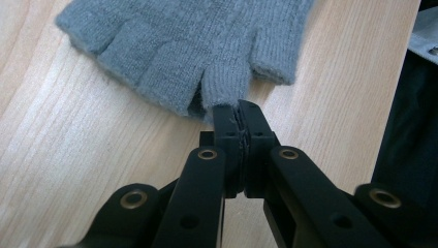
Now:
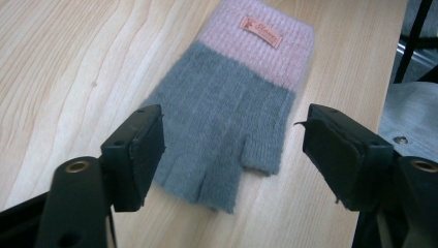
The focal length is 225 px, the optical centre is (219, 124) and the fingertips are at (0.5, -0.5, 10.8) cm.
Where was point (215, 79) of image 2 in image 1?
out of view
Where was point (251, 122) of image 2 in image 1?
[265, 12]
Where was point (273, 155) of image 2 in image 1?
[288, 60]
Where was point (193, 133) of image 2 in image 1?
[187, 11]
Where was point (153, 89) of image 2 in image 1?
out of view
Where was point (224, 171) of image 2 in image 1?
[229, 71]
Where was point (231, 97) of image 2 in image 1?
out of view
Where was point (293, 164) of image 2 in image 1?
[307, 75]
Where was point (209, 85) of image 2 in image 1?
out of view
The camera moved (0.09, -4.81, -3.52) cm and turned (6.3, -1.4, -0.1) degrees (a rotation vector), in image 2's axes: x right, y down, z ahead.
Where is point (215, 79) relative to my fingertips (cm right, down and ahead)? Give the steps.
Same point in image 1: out of view, so can't triangulate
Depth by eye ≈ 18.0 cm
Right of the camera = (x - centre x) × depth / focal length = (215 - 219) × 18.0 / 225 = -0.3 cm
Down from the camera = (y - centre y) × depth / focal length = (79 - 124) × 18.0 / 225 = -3.6 cm
From the fingertips = (right, down, depth) - fingertips = (-0.3, -3.6, 18.0) - (0.5, -0.5, 10.8) = (-0.8, -3.1, 7.2) cm
Is that point where the fingertips would close? no
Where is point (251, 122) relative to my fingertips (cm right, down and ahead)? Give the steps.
Same point in image 1: (265, 12)
Lens distortion: small
Without the rotation = (265, 12) rotated by (-6.3, 1.4, 0.1) degrees = (269, 41)
Disparity in y = 41 - 122 = -81 px
Pixels from centre = 41 - 124 = -83 px
Depth = (focal length × move down - pixels from centre × move ahead) / disparity = (225 × (-4.81) - (-83) × (-3.52)) / (-81) = (-1082.25 - 292.16) / (-81) = -1374.41 / (-81) = 17.0 cm
Right of the camera = (x - centre x) × depth / focal length = (251 - 219) × 17.0 / 225 = 2.4 cm
Down from the camera = (y - centre y) × depth / focal length = (122 - 124) × 17.0 / 225 = -0.2 cm
From the fingertips = (right, down, depth) - fingertips = (2.4, -0.2, 17.0) - (0.5, -0.5, 10.8) = (1.9, 0.3, 6.2) cm
Is that point where the fingertips would close? no
